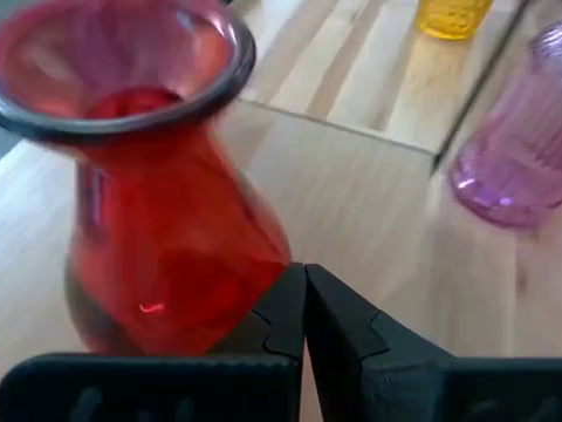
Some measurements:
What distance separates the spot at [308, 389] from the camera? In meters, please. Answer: 0.126m.
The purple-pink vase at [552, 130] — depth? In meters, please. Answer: 0.185m.
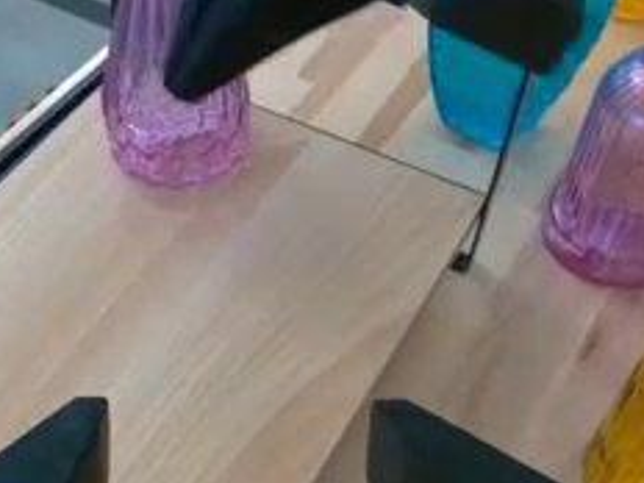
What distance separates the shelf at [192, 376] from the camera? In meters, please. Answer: 0.347m.
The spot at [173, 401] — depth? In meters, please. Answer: 0.339m.
